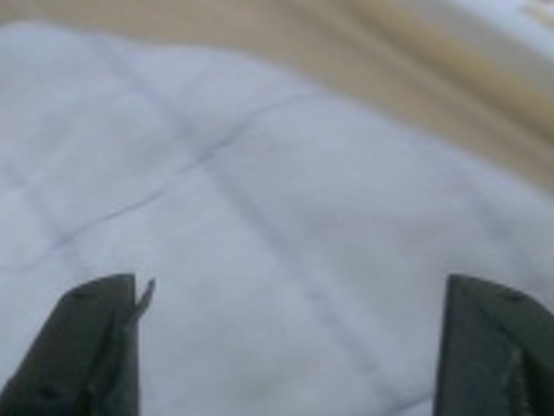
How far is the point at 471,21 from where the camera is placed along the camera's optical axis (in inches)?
9.57

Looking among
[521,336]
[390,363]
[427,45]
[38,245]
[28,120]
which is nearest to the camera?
[521,336]

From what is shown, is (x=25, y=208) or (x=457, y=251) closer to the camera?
(x=457, y=251)

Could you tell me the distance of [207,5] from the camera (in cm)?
28.3

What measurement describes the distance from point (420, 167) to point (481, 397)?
4.12 inches

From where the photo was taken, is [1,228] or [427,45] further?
[427,45]

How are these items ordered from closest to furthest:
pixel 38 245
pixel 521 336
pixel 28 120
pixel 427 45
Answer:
1. pixel 521 336
2. pixel 38 245
3. pixel 28 120
4. pixel 427 45

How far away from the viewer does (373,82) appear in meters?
0.26

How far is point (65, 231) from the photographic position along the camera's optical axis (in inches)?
7.63

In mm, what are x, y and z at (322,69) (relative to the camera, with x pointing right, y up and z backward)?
(15, 47, -261)

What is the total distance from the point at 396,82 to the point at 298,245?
0.10 metres

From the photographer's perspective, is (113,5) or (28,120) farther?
(113,5)

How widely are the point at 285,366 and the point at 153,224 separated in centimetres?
5.4

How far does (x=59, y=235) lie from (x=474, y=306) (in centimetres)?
13.0

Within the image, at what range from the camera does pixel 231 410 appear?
0.16 meters

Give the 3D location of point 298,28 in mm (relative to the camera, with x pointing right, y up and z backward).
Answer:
(7, 64, -274)

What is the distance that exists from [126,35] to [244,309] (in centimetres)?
14.3

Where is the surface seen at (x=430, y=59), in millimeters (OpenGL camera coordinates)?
(52, 50, -263)

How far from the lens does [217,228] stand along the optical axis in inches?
7.30

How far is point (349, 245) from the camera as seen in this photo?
179 millimetres

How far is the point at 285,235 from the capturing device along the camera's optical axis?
0.594 feet

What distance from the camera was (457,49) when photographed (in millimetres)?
251

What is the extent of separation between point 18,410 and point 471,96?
213mm
